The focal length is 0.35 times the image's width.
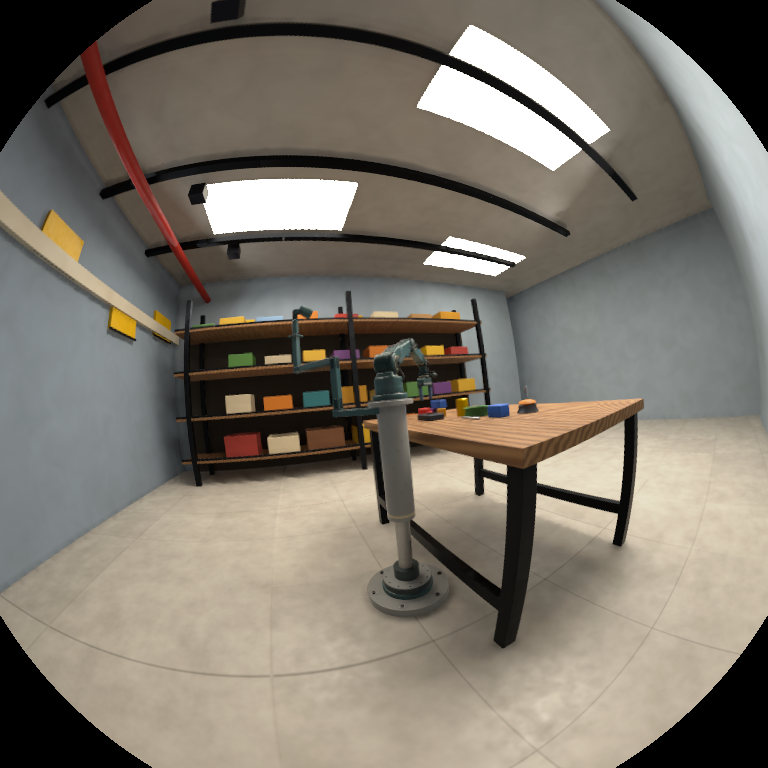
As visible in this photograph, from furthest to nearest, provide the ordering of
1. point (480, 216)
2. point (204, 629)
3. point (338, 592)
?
point (480, 216)
point (338, 592)
point (204, 629)

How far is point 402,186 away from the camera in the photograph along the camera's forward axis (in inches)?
95.50

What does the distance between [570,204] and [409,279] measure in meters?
3.32

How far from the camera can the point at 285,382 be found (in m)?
3.87

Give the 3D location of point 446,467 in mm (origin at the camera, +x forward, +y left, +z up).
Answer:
(3139, -765, -1021)

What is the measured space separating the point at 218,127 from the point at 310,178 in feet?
3.71

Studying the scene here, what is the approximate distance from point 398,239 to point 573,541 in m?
3.84

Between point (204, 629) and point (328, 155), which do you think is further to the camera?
point (328, 155)

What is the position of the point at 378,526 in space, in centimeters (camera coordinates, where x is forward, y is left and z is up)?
(176.9, 4.0, -103.1)

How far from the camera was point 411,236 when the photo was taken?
11.525 feet

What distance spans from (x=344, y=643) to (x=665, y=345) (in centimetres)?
550.5

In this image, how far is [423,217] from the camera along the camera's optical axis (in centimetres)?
304.9

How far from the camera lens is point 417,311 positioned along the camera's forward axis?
5.06 m

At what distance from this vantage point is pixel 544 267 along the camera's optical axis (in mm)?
4491

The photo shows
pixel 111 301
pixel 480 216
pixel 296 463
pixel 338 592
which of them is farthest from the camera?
pixel 296 463

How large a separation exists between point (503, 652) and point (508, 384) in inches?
226.84

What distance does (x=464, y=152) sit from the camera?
1877 millimetres

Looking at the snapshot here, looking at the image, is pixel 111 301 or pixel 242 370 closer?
pixel 111 301

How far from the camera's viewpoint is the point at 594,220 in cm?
265.7

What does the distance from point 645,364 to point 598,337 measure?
1.16 m

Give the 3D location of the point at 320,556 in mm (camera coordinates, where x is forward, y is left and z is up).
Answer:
(1376, 385, -1045)

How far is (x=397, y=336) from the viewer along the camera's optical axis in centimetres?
452.4

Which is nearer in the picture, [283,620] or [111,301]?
[283,620]
